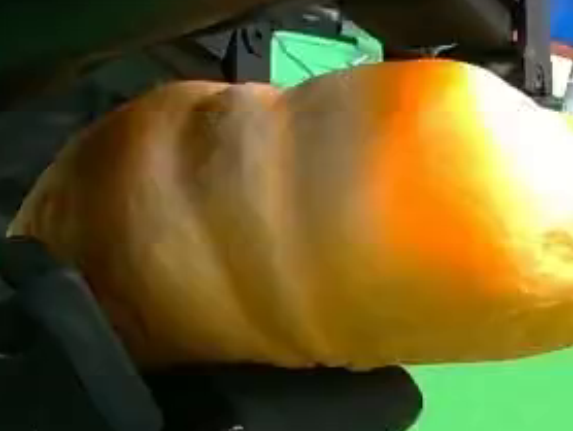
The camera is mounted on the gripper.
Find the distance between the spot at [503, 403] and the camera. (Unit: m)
about 0.424 m
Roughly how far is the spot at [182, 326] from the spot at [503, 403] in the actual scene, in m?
about 0.364 m
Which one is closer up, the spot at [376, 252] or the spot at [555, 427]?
the spot at [376, 252]
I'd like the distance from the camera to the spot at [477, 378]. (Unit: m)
about 0.447 m
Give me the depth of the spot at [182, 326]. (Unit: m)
about 0.095 m
